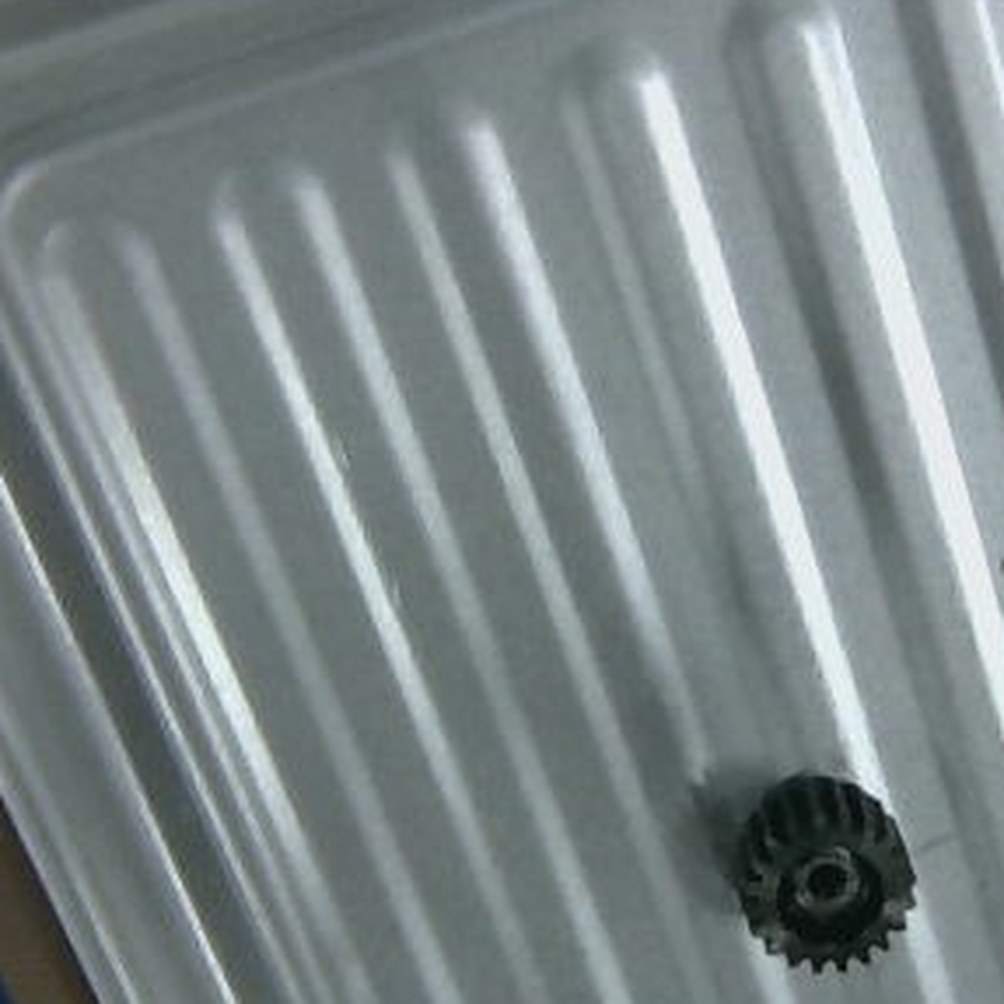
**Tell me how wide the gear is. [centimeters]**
Approximately 2.1 cm

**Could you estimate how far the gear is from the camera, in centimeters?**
Approximately 20.0 cm

